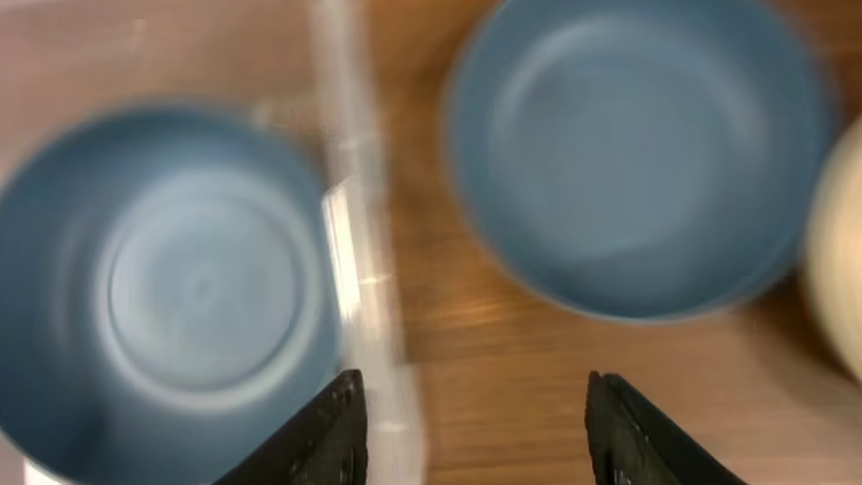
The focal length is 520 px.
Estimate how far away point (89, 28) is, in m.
0.350
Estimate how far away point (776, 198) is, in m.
0.296
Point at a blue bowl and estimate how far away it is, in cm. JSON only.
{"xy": [642, 108], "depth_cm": 33.1}
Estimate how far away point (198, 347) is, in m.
0.315
